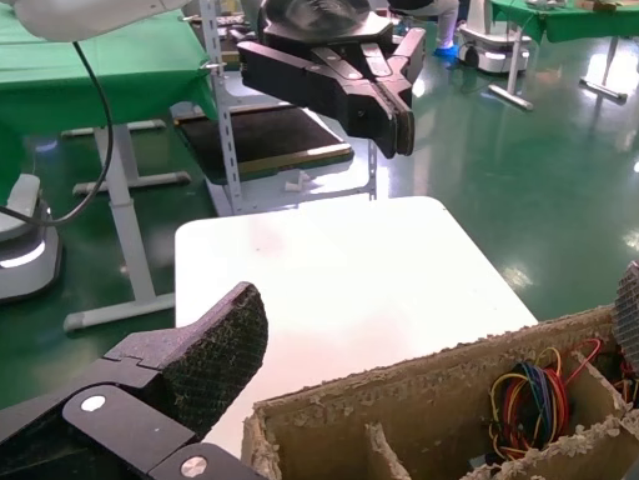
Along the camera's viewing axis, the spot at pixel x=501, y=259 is two hundred nineteen centimetres out.
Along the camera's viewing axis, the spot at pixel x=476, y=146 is three hundred thirteen centimetres out.
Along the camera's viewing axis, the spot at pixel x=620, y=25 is three hundred thirty-one centimetres out.
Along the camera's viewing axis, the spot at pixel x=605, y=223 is two hundred thirty-eight centimetres out.
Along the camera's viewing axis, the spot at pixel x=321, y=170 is one hundred ninety-seven centimetres out.
